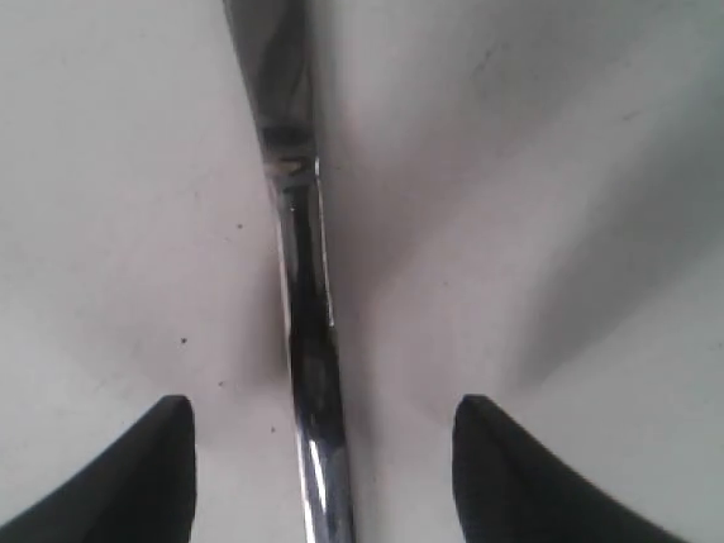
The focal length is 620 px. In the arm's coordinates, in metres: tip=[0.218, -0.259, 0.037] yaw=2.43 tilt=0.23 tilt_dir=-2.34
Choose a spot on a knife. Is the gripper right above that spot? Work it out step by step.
Knife: pixel (270, 29)
Spot straight below the gripper: (323, 420)
Error right in the picture ≈ -0.011 m
Error up in the picture ≈ 0.078 m
Picture right, in the arm's axes = (cos(yaw), sin(yaw)) = (cos(2.43), sin(2.43)) = (-0.757, 0.653)
Picture up, in the arm's axes = (-sin(yaw), cos(yaw)) = (-0.653, -0.757)
Move = error right × picture right + error up × picture up = -0.011 × (-0.757, 0.653) + 0.078 × (-0.653, -0.757) = (-0.043, -0.066) m
Goal = tip + move = (0.218, -0.259) + (-0.043, -0.066) = (0.175, -0.325) m
Length of the move = √((-0.043)² + (-0.066)²) = 0.079 m
Lined up (within 0.02 m)? 0.079 ≥ 0.02, so no
